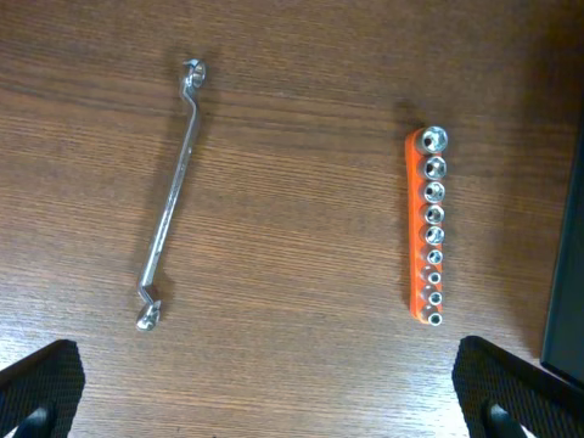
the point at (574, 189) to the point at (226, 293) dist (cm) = 23.4
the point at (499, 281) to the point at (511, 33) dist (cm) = 15.8
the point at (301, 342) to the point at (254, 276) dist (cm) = 5.3
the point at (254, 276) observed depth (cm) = 25.0
